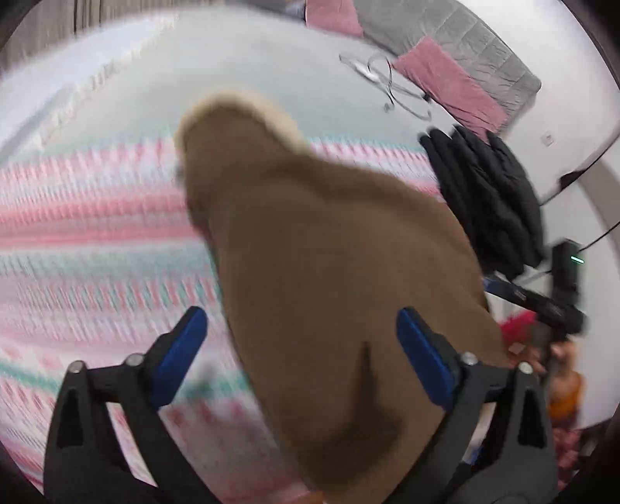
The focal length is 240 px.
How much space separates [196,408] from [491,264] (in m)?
0.524

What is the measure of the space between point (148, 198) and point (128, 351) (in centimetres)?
15.8

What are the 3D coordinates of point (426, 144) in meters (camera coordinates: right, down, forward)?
(0.311, -0.253, 0.491)

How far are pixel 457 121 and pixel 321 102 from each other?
925 millimetres

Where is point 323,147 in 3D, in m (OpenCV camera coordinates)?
(0.037, -0.158, 0.352)

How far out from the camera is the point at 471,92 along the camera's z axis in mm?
826

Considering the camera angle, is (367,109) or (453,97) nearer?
(367,109)

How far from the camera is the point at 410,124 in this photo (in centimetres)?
55.4

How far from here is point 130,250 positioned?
0.622 ft

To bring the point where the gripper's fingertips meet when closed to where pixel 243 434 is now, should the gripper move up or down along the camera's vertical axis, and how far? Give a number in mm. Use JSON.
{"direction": "down", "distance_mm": 121}

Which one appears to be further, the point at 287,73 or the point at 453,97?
the point at 453,97

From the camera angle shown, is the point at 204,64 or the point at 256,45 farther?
the point at 256,45

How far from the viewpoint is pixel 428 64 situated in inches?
32.55

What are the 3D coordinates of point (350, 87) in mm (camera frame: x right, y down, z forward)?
(133, -426, 524)

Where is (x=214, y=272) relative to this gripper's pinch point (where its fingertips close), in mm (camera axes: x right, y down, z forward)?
(-80, -11, 81)

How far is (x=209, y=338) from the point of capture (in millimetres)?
182

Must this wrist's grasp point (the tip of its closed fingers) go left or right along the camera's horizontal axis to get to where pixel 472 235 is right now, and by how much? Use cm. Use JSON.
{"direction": "right", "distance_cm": 33.2}

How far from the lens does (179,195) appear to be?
9.09 inches

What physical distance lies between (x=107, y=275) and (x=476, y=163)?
0.610m

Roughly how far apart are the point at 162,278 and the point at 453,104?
4.471 feet

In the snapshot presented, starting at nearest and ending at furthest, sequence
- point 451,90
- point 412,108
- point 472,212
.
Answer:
point 472,212 → point 412,108 → point 451,90

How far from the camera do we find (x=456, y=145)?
16.00 inches

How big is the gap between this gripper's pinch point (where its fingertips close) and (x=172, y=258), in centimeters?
14.3

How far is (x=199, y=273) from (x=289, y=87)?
0.419 metres

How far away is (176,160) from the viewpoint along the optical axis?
0.812 feet

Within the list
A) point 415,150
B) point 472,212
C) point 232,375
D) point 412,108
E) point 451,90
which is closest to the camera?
point 232,375

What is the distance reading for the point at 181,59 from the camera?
36.4 centimetres
